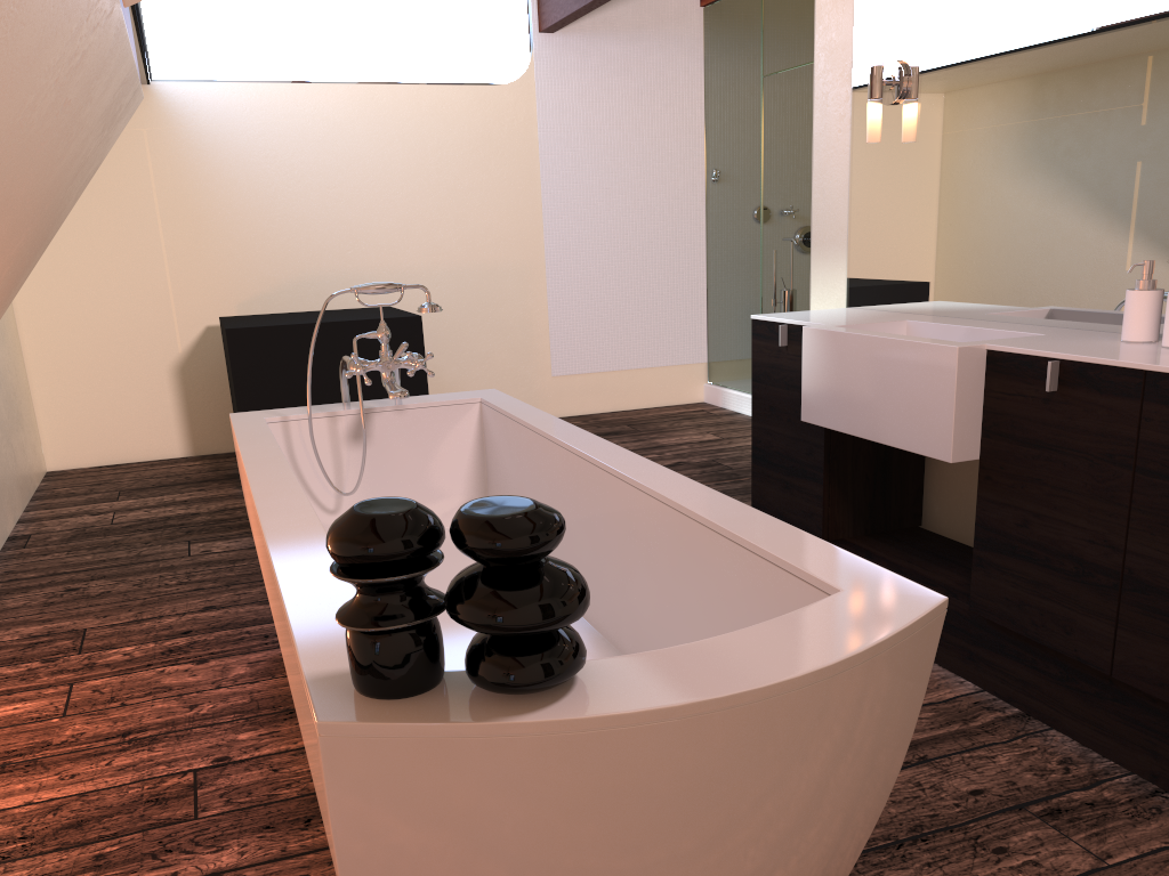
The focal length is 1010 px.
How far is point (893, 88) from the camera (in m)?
2.893
